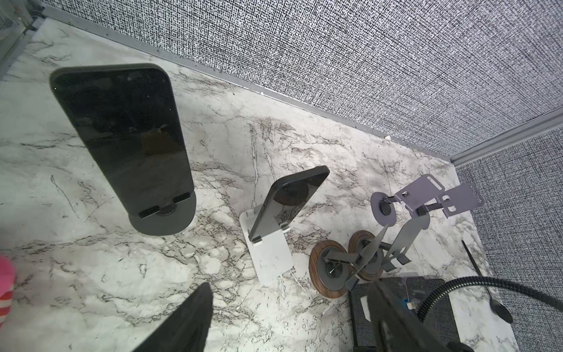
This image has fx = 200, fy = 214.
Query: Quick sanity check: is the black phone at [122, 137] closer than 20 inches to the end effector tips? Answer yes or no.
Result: Yes
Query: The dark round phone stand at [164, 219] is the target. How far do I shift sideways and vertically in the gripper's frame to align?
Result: Left by 6.9 inches, down by 3.3 inches
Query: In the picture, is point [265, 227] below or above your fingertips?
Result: Above
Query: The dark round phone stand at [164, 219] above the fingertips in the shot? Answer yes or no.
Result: Yes
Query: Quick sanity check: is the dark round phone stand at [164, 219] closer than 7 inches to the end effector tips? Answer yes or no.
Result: No
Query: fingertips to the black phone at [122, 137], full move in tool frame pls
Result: Left by 5.5 inches, up by 1.7 inches, forward by 4.1 inches
